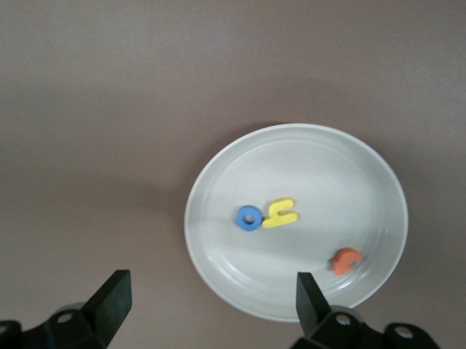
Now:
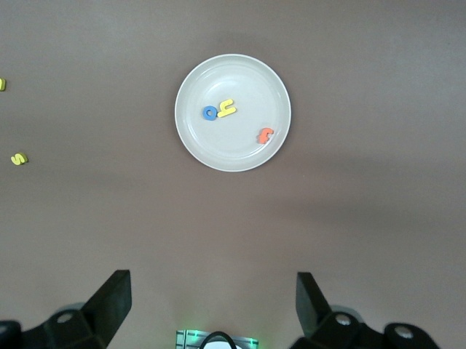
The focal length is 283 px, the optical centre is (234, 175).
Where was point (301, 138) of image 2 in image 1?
[410, 269]
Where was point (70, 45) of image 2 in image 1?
[10, 86]
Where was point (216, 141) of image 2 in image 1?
[256, 263]
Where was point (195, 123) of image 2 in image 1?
[221, 234]
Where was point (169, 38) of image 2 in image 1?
[183, 84]
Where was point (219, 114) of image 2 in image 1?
[266, 223]
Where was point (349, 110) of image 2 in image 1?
out of view
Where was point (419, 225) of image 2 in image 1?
out of view
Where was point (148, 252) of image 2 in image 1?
out of view
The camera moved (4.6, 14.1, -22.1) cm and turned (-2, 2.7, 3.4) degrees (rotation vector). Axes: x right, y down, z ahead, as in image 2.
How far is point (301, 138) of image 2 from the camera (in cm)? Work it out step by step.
In image 1: (410, 269)
Lens distortion: small
Corrected for the turn = (410, 269) rotated by (2, -2.7, -3.4) degrees = (395, 246)
Disparity in y = 246 - 138 = 108 px
Pixels from centre = 246 - 175 = 71 px
Depth = (focal length * move down - pixels from centre * move ahead) / disparity = (283 * 14.1 - 71 * (-22.1)) / 108 = (3990.3 - (-1569.1)) / 108 = 5559.4 / 108 = 51.5 cm
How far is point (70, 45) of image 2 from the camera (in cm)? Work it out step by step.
In image 1: (10, 86)
Lens distortion: small
Corrected for the turn = (10, 86) rotated by (2, -2.7, -3.4) degrees = (-21, 86)
Disparity in x = -21 - 70 = -91 px
Pixels from centre = -21 - 234 = -255 px
Depth = (focal length * move right - pixels from centre * move ahead) / disparity = (283 * 4.6 - (-255) * (-22.1)) / (-91) = (1301.8 - 5635.5) / (-91) = -4333.7 / (-91) = 47.6 cm
